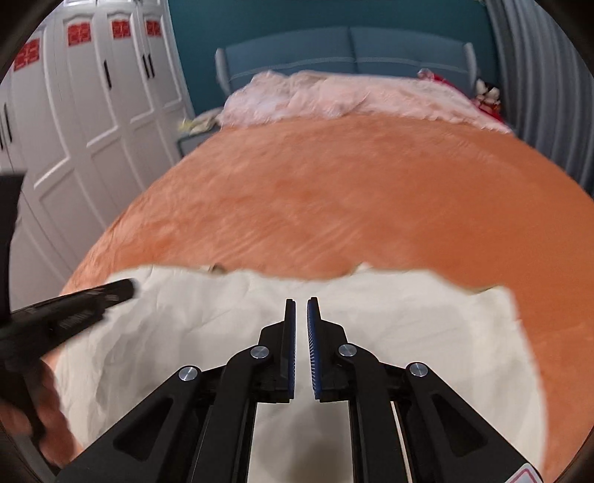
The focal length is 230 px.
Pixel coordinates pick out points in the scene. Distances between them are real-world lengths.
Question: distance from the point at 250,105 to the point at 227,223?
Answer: about 1040 millimetres

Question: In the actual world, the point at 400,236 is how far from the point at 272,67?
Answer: about 1565 millimetres

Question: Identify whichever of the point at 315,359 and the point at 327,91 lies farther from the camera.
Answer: the point at 327,91

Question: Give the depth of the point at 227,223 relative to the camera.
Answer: about 405 millimetres

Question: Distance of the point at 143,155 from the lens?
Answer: about 1199 millimetres

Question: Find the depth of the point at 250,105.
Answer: about 1094 millimetres

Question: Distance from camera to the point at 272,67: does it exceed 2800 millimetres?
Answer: no

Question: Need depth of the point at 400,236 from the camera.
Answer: about 311 millimetres

